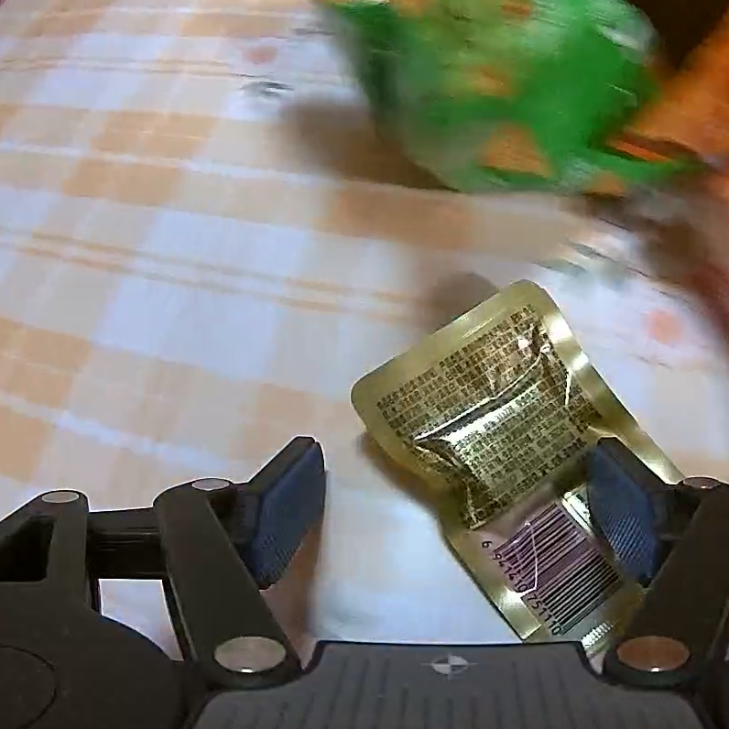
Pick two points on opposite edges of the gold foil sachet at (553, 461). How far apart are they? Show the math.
Real size ≈ 5.2 cm
Edge pixels: (447, 539), (624, 409)
Size in pixels = √((624 - 447)² + (539 - 409)²) = 220 px
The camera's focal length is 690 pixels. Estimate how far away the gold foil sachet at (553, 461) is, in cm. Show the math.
Distance from the camera = focal length · real size / size in pixels = 690 · 5.2 / 220 = 16.3 cm
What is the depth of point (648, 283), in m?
0.20
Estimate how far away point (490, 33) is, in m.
0.15
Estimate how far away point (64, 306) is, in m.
0.19
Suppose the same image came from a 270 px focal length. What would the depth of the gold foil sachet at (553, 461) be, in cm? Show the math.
Distance from the camera = focal length · real size / size in pixels = 270 · 5.2 / 220 = 6.4 cm
